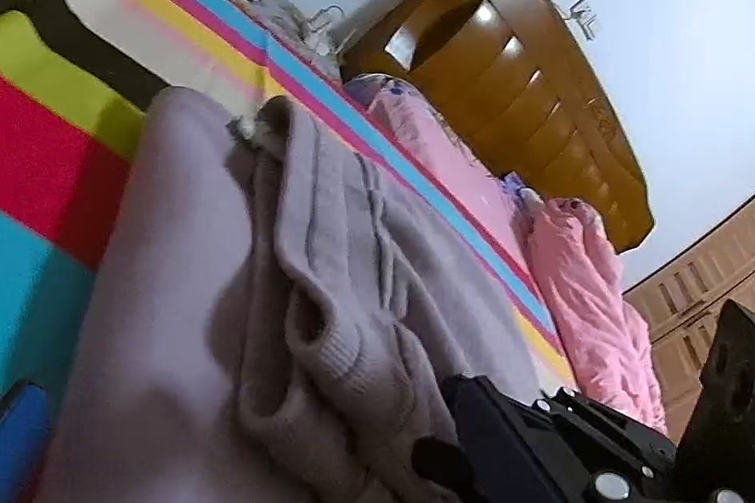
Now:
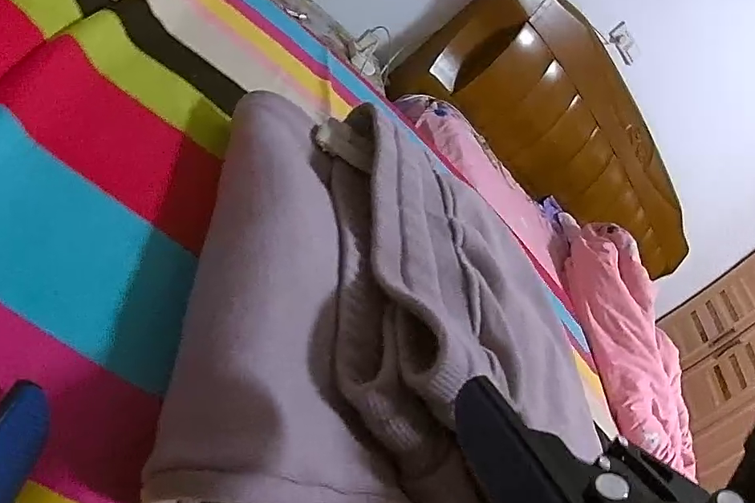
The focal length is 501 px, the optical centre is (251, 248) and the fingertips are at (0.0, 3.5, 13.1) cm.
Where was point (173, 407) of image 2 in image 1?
[59, 449]
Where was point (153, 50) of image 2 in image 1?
[66, 50]
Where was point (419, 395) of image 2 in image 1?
[338, 409]
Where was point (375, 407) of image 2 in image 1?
[283, 438]
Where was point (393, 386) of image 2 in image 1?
[304, 409]
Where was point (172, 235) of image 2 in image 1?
[70, 252]
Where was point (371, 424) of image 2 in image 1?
[280, 457]
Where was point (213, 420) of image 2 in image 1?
[96, 464]
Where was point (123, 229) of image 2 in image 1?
[19, 250]
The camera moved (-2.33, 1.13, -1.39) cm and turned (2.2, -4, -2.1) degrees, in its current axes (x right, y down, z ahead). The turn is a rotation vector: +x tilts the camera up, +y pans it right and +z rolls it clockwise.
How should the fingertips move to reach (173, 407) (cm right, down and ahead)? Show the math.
In image 1: (59, 449)
Lens distortion: too large to triangulate
Depth by eye ≈ 13.2 cm
Right of the camera ≈ -2.2 cm
Down from the camera ≈ 4.4 cm
From the fingertips = (right, down, depth) - fingertips = (-2.2, 4.4, 13.2) - (0.0, 3.5, 13.1) = (-2.2, 0.9, 0.1) cm
If I closed now, would that point be between the fingertips? maybe
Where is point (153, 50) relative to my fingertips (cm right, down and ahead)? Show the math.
In image 1: (66, 50)
Lens distortion: too large to triangulate
Depth by eye ≈ 26.9 cm
Right of the camera ≈ -5.7 cm
Down from the camera ≈ -11.4 cm
From the fingertips = (right, down, depth) - fingertips = (-5.7, -11.4, 26.9) - (0.0, 3.5, 13.1) = (-5.7, -14.9, 13.8) cm
If I closed now, would that point be between the fingertips? no
